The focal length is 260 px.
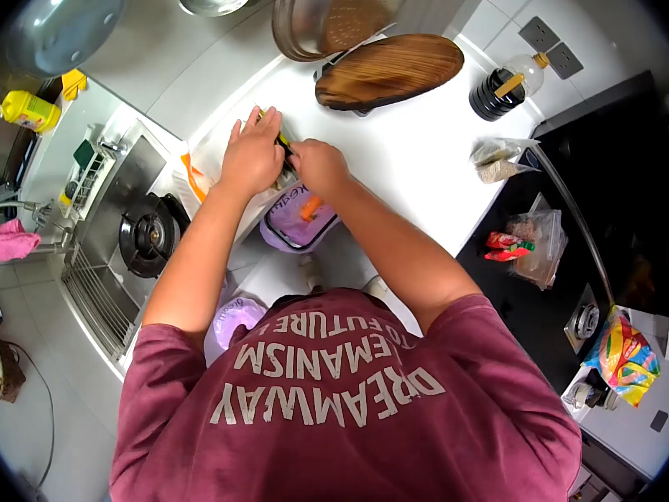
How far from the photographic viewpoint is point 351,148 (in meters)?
0.54

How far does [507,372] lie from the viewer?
0.17m

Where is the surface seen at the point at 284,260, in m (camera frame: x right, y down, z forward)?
(-0.238, 0.046, 1.223)

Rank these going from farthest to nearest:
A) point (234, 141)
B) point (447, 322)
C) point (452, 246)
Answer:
point (452, 246) → point (234, 141) → point (447, 322)

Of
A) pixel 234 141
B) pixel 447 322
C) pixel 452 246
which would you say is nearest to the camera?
pixel 447 322

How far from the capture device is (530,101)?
498mm

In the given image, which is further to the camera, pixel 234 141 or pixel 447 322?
pixel 234 141

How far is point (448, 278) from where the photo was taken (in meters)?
0.28

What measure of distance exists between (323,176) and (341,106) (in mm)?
140

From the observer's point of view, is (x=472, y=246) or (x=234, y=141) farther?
(x=472, y=246)

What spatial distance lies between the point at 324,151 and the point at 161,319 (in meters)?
0.32

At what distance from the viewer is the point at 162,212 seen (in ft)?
1.96

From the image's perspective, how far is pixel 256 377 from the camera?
216 millimetres

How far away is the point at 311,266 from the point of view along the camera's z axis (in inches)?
49.25

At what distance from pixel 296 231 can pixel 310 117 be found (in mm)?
318

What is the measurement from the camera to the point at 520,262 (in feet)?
1.74

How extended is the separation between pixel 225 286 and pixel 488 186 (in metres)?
1.12

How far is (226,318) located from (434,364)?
108.8 cm

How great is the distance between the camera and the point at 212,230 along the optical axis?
285mm

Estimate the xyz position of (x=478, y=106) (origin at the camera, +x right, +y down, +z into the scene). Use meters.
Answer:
(0.387, -0.387, 0.533)

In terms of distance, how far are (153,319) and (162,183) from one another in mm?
662

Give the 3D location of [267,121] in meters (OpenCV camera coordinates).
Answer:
(-0.104, -0.202, 0.355)

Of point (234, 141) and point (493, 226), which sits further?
point (493, 226)
